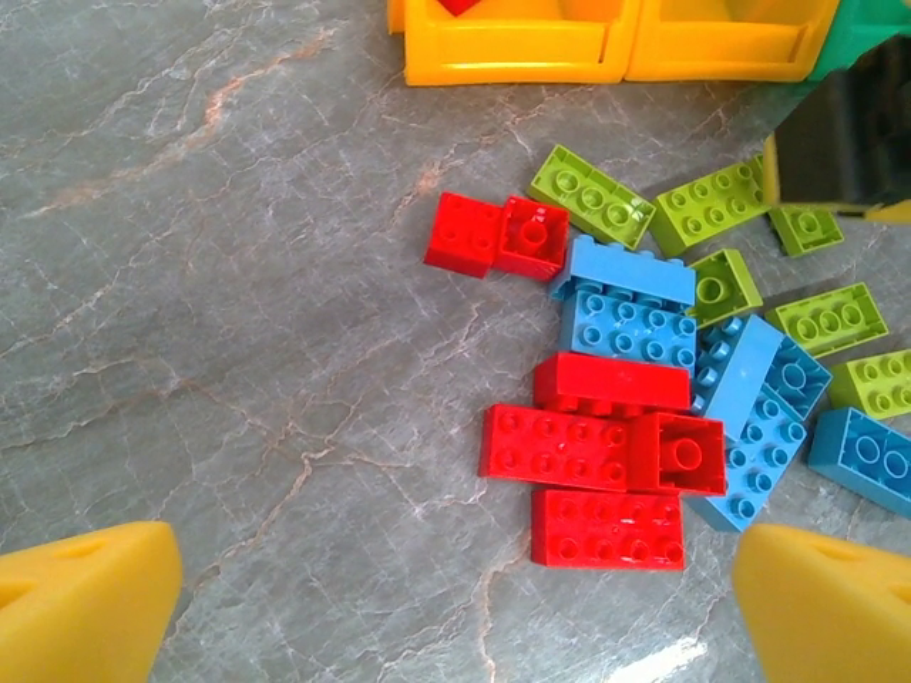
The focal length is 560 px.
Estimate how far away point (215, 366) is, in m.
0.25
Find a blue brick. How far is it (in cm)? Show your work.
Location: (861, 454)
Edge pixels: (853, 491), (885, 426)
Apparent span = √((885 - 853)² + (491 - 426)²) = 72 px
Real span ≈ 3.7 cm
Depth = focal length · real span / apparent span = 560 · 3.7 / 72 = 28.8 cm
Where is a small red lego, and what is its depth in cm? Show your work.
Location: (574, 383)
Edge pixels: (534, 377), (691, 399)
Apparent span = √((691 - 534)² + (399 - 377)²) = 159 px
Real span ≈ 7.0 cm
Depth = focal length · real span / apparent span = 560 · 7.0 / 159 = 24.7 cm
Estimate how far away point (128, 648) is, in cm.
8.1
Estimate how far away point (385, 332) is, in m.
0.27
